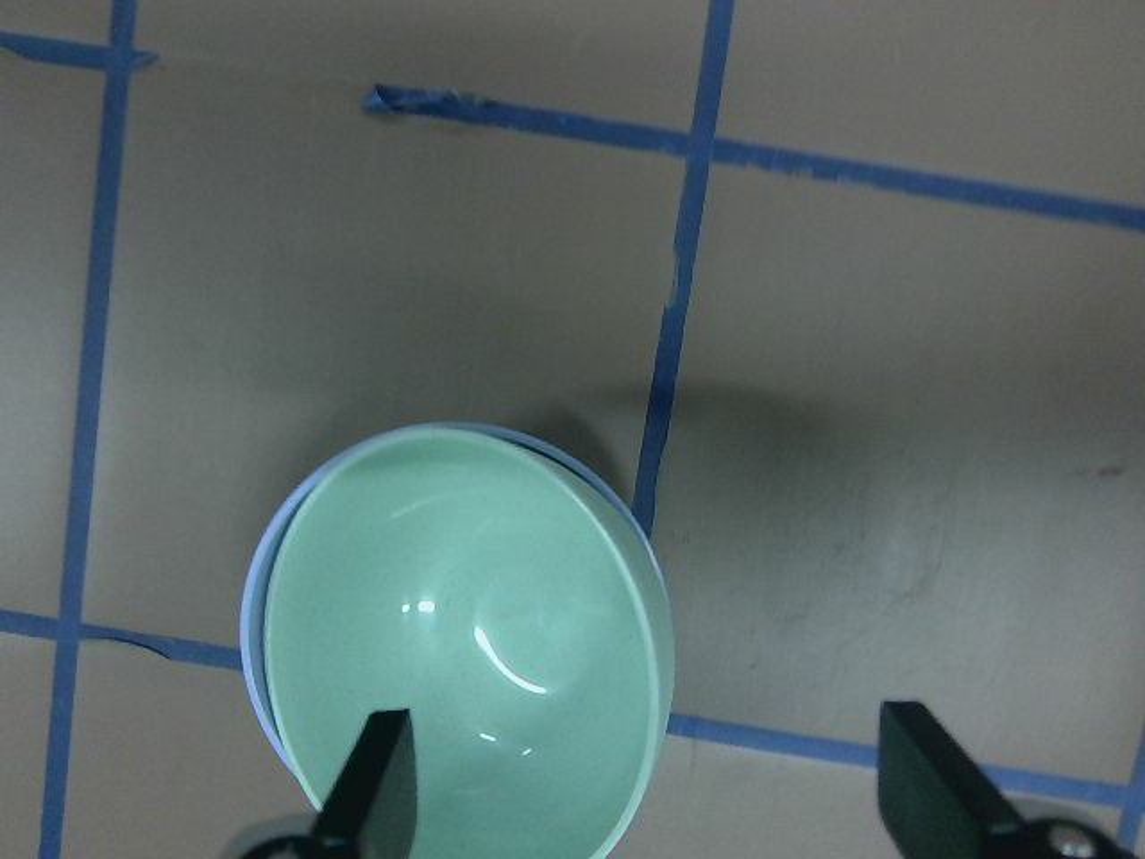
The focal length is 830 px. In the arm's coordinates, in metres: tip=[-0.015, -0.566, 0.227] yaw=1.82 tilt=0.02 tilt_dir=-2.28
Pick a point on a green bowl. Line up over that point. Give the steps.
Green bowl: pixel (458, 582)
Where the gripper would land: (610, 517)
Error right in the picture ≈ -0.064 m
Error up in the picture ≈ -0.019 m
Picture right, in the arm's axes = (cos(yaw), sin(yaw)) = (cos(1.82), sin(1.82)) = (-0.247, 0.969)
Picture up, in the arm's axes = (-sin(yaw), cos(yaw)) = (-0.969, -0.247)
Move = error right * picture right + error up * picture up = -0.064 * (-0.247, 0.969) + (-0.019) * (-0.969, -0.247) = (0.034, -0.057) m
New position = tip + move = (-0.015, -0.566) + (0.034, -0.057) = (0.019, -0.623) m
Length of the move = sqrt(0.034^2 + (-0.057)^2) = 0.066 m
Lined up before moving (within 0.02 m)? 0.066 >= 0.02, so no
